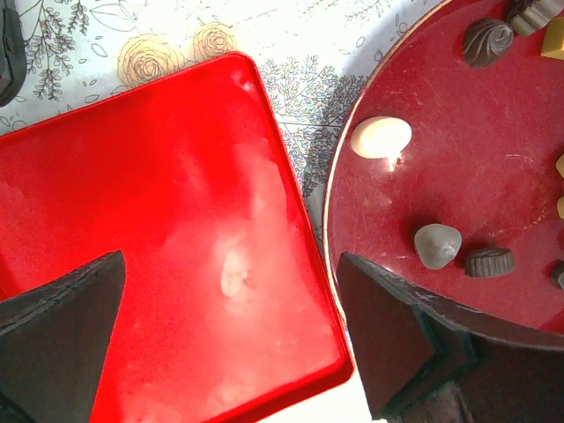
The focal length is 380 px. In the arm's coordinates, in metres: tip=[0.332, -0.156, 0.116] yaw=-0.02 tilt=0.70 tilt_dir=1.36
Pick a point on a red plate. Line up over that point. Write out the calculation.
Red plate: pixel (151, 175)
Spot straight below the gripper: (207, 215)
Gap right in the image ≈ -0.036 m
Gap up in the image ≈ 0.026 m
Image right, in the arm's axes = (cos(yaw), sin(yaw)) = (cos(-0.02), sin(-0.02)) = (1.000, -0.020)
Image up, in the arm's axes = (-sin(yaw), cos(yaw)) = (0.020, 1.000)
Move = gap right × image right + gap up × image up = -0.036 × (1.000, -0.020) + 0.026 × (0.020, 1.000) = (-0.035, 0.027) m
Goal = tip + move = (0.332, -0.156) + (-0.035, 0.027) = (0.297, -0.129) m
Distance to move = √((-0.035)² + 0.027²) = 0.044 m
Lined up to begin with (within 0.02 m)? 0.044 ≥ 0.02, so no
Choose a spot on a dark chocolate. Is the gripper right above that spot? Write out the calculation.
Dark chocolate: pixel (488, 37)
Spot straight below the gripper: (207, 215)
Gap right in the image ≈ 0.174 m
Gap up in the image ≈ 0.113 m
Image right, in the arm's axes = (cos(yaw), sin(yaw)) = (cos(-0.02), sin(-0.02)) = (1.000, -0.020)
Image up, in the arm's axes = (-sin(yaw), cos(yaw)) = (0.020, 1.000)
Move = gap right × image right + gap up × image up = 0.174 × (1.000, -0.020) + 0.113 × (0.020, 1.000) = (0.176, 0.110) m
Goal = tip + move = (0.332, -0.156) + (0.176, 0.110) = (0.508, -0.046) m
Distance to move = √(0.176² + 0.110²) = 0.208 m
Lined up (within 0.02 m)? 0.208 ≥ 0.02, so no
